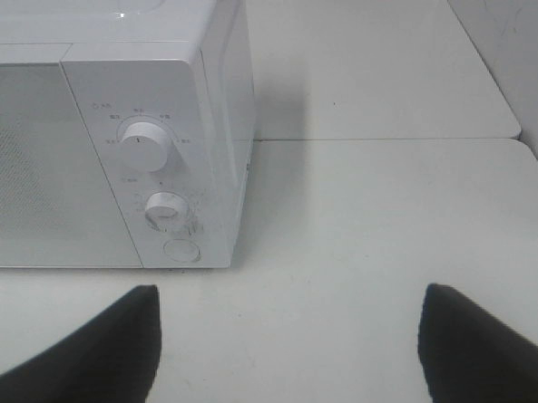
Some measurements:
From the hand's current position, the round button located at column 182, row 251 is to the left.
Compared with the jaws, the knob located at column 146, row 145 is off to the left.
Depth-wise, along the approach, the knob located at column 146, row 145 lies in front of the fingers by 9in.
